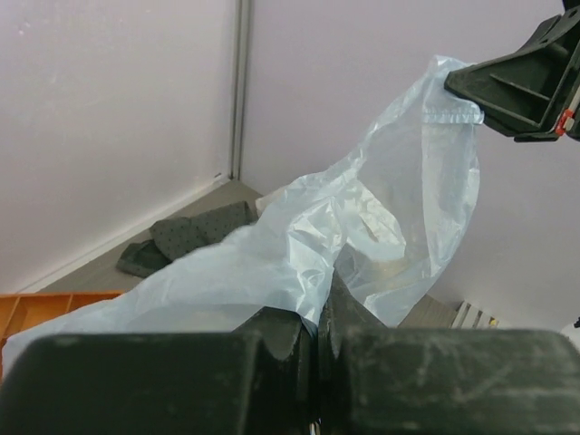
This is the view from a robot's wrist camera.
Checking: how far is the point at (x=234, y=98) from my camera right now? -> ~40.9 inches
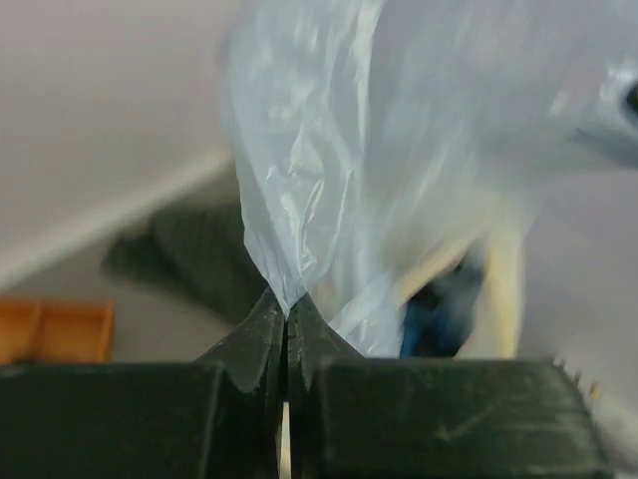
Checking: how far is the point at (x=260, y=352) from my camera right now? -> ~3.4 inches
